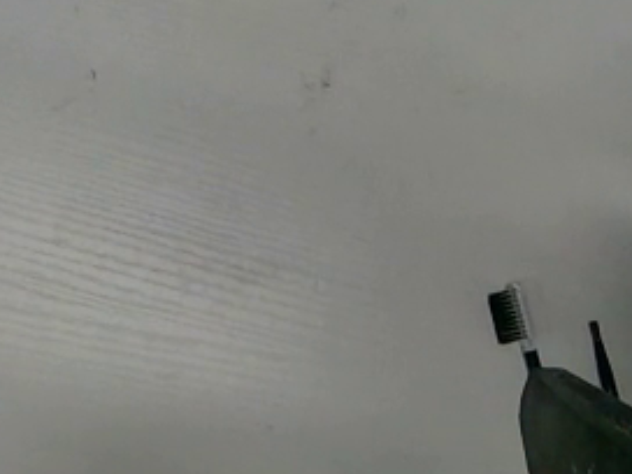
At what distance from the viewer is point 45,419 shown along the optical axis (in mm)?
342

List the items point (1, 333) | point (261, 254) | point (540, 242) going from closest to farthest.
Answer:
1. point (1, 333)
2. point (261, 254)
3. point (540, 242)

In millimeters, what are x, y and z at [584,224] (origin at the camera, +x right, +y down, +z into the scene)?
(118, -5, 403)

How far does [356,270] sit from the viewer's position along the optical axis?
377 mm

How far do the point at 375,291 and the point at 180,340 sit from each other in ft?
0.271

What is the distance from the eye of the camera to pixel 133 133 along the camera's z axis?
36.3 centimetres

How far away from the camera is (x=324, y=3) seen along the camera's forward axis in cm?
38.9

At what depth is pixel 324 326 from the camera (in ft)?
1.216

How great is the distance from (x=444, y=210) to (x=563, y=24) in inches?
4.07

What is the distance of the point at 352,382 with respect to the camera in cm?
37.0

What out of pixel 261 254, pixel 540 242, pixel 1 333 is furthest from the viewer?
pixel 540 242

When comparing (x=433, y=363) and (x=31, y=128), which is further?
(x=433, y=363)

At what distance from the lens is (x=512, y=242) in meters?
0.394

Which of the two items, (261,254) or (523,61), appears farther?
(523,61)

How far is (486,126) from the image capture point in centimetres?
39.8

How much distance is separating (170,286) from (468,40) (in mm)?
168

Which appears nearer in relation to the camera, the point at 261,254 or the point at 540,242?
the point at 261,254

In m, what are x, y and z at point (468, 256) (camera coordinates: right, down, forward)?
(0.064, 0.009, 0.388)

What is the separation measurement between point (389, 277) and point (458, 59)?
101mm

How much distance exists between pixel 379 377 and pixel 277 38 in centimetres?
14.7

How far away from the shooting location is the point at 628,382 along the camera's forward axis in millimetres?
397

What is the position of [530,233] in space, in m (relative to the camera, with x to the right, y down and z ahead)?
(0.093, -0.001, 0.396)

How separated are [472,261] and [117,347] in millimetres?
152
